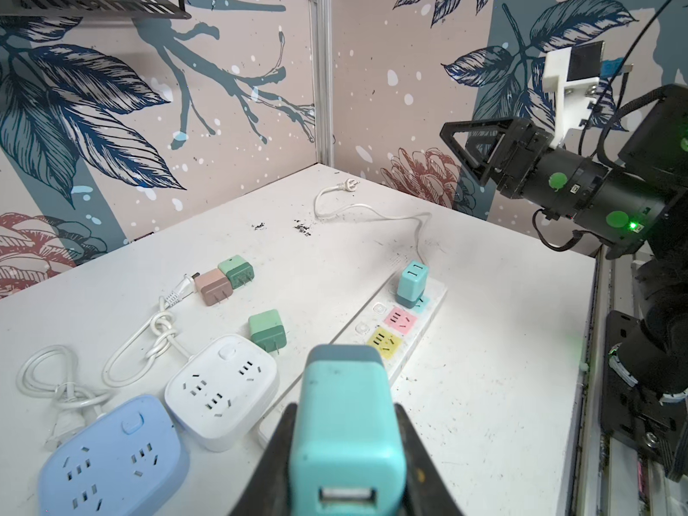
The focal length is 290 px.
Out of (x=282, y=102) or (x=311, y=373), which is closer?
(x=311, y=373)

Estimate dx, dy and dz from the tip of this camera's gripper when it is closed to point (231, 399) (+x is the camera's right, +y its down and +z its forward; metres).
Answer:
(-0.114, 0.086, 0.204)

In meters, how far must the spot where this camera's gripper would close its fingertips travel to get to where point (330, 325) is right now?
0.320

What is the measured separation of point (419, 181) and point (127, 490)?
29.22 inches

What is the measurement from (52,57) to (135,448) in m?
0.524

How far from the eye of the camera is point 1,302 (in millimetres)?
435

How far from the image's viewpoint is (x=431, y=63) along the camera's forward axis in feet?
1.984

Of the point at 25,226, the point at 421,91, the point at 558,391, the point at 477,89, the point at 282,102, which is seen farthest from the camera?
the point at 282,102

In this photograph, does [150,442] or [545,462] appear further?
[545,462]

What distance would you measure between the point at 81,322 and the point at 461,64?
0.769 m

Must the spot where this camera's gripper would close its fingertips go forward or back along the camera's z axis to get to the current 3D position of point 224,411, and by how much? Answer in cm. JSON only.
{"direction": "forward", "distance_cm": 19.4}

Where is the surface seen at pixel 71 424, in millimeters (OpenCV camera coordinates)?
(-274, 157, 294)

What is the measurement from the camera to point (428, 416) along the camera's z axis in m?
0.320

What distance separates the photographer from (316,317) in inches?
16.73

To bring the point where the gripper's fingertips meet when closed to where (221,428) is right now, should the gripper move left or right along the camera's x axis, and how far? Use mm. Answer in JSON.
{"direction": "left", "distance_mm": 116}

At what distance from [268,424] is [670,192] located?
1.335 feet

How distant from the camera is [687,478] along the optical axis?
0.903 ft

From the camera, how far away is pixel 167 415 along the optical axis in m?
0.286

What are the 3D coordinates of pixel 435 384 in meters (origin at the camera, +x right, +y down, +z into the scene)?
(0.109, 0.141, 0.348)

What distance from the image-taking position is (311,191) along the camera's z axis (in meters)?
0.737

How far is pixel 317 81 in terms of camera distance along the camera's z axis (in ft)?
2.606

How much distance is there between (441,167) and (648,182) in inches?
18.87

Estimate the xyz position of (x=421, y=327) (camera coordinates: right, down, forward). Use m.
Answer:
(0.100, 0.083, 0.375)

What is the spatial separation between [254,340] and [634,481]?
0.406 metres

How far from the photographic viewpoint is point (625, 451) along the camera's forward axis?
0.972 feet

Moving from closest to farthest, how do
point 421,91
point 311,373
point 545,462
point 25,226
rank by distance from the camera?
1. point 311,373
2. point 545,462
3. point 25,226
4. point 421,91

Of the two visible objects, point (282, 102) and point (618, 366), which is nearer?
point (618, 366)
